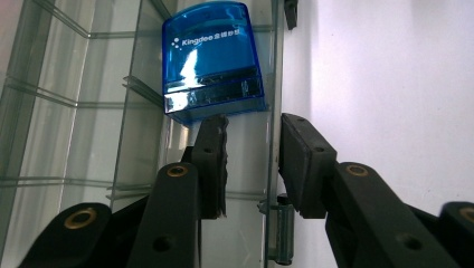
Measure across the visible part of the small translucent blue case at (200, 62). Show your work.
Physical size ≈ 4.8 cm
Edges: (164, 69), (256, 52)
Apparent size = √((256 − 164)² + (69 − 52)²) = 94 px
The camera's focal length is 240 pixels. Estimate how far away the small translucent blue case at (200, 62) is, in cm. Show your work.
Depth = focal length × physical size / apparent size = 240 × 4.8 / 94 = 12.3 cm
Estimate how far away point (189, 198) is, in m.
0.062
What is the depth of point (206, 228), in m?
0.130
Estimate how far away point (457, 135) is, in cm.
11.9
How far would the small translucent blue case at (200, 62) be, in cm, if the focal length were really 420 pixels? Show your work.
Depth = focal length × physical size / apparent size = 420 × 4.8 / 94 = 21.4 cm
